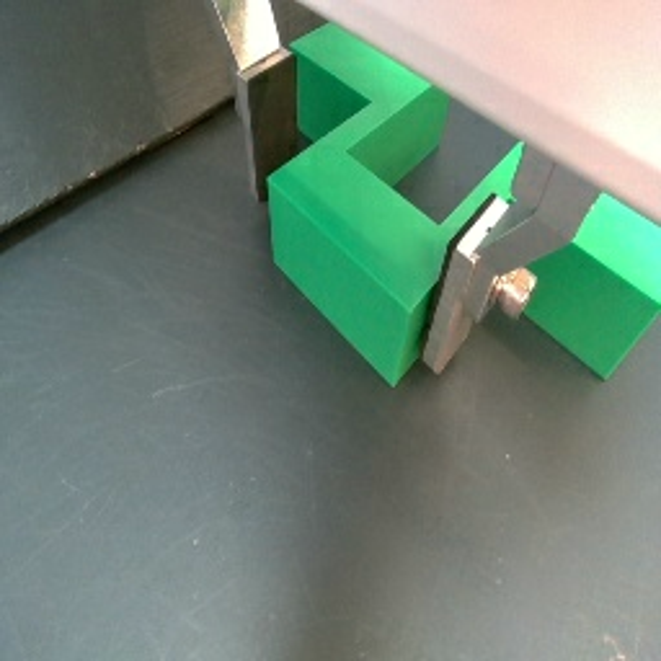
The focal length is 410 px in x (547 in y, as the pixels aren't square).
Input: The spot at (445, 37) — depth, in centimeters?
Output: 6.7
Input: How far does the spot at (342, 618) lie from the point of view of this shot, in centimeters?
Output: 10.3
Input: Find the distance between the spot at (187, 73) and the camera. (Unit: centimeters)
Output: 18.9
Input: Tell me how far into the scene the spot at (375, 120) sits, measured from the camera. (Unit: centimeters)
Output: 15.5
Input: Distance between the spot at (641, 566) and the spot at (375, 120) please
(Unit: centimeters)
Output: 13.6
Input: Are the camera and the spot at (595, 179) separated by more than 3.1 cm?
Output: Yes.
